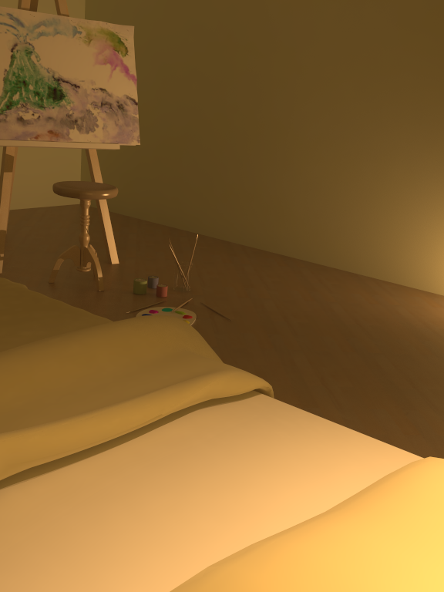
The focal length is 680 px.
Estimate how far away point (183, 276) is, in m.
3.840
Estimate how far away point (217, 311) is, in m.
3.574
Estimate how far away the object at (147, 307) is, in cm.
354.6
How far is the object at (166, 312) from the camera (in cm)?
340.0
